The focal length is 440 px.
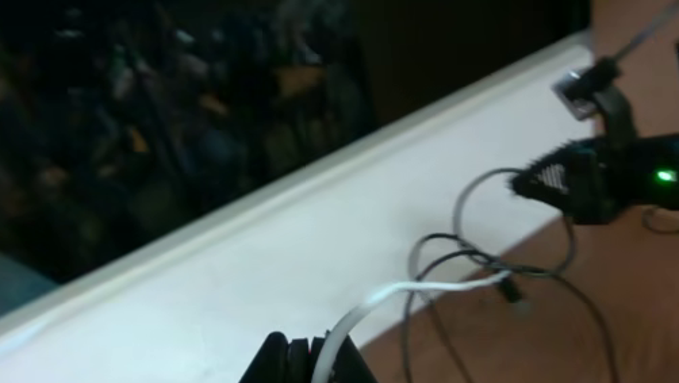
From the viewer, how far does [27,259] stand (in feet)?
1.92

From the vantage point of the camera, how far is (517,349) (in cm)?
78.7

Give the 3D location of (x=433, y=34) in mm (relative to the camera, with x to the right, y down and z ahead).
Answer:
(191, -322, 923)

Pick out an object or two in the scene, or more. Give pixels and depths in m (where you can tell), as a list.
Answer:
- white wall strip (213,297): 0.669 m
- white cable (414,288)

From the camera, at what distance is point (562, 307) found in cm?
84.5

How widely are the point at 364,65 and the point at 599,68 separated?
518 millimetres

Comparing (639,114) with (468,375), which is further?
(639,114)

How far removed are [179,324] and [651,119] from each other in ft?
3.22

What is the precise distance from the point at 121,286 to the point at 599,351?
0.77 meters

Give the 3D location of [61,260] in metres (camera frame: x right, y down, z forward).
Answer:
(-0.413, 0.102, 0.619)

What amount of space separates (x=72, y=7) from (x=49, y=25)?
0.04m

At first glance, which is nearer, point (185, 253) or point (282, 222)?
point (185, 253)

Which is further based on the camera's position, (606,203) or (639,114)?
(639,114)

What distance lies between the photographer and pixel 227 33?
2.326 feet

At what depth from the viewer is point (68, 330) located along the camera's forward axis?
0.57 m

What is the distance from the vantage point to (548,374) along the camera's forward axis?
0.73 meters

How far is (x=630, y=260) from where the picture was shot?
0.91 meters

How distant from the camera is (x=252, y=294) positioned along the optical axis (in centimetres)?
70.4
